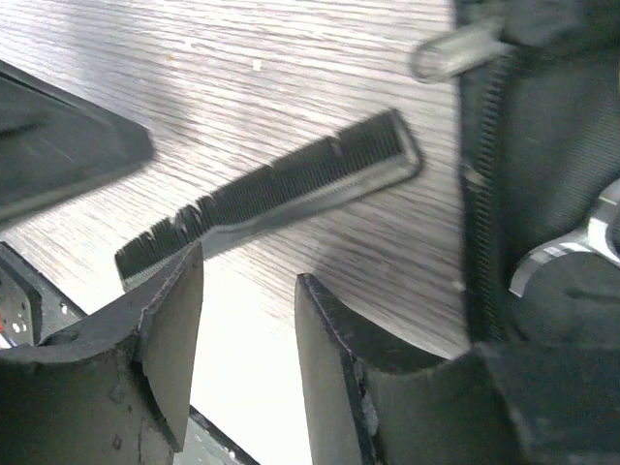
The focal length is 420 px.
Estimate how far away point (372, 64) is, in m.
0.118
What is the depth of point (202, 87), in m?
0.161
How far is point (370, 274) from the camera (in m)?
0.136
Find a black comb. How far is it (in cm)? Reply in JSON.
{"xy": [344, 167], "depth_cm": 13.2}
